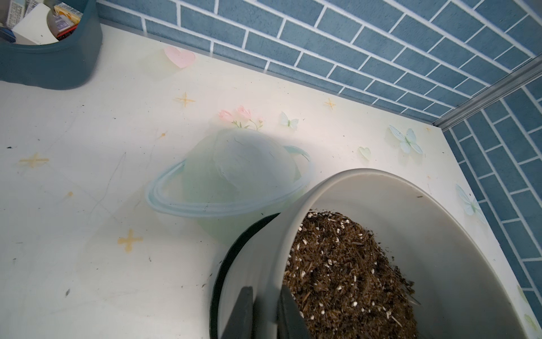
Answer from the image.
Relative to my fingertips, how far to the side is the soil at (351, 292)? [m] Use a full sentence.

The side-to-side move that centers the gripper on the soil at (351, 292) is 0.077 m right.

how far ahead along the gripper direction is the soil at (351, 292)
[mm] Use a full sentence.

Depth-wise, along the approach, the soil at (351, 292) lies in front of the fingers by 48 mm.

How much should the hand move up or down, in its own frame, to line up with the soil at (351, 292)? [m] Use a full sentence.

For the arm to point straight at the soil at (351, 292), its up/down shift in the end effector's frame is 0.072 m down.

